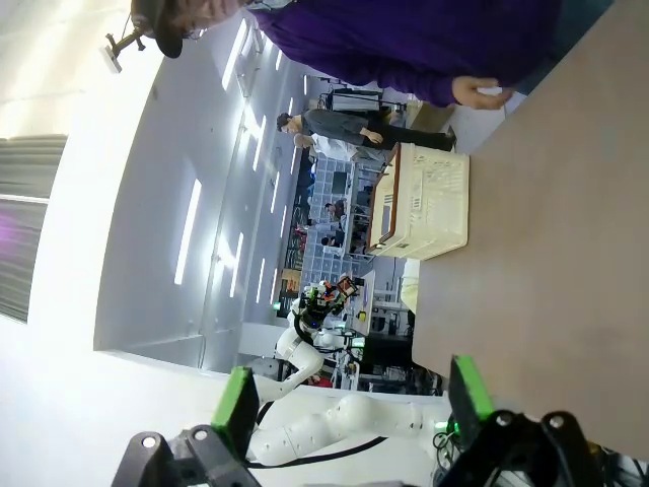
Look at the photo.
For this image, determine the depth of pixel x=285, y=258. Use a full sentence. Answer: The range from the camera to pixel x=285, y=258 is 572.0 centimeters.
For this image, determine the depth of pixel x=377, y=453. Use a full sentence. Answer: The range from the camera to pixel x=377, y=453 is 181.9 centimeters.
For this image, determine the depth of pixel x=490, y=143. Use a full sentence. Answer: The range from the camera to pixel x=490, y=143 is 79.0 centimeters.
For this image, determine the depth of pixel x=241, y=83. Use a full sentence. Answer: The range from the camera to pixel x=241, y=83 is 405.8 centimeters.
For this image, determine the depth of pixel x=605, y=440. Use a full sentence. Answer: The range from the camera to pixel x=605, y=440 is 30.6 centimeters.
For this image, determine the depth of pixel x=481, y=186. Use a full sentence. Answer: The range from the camera to pixel x=481, y=186 is 82.3 centimeters.
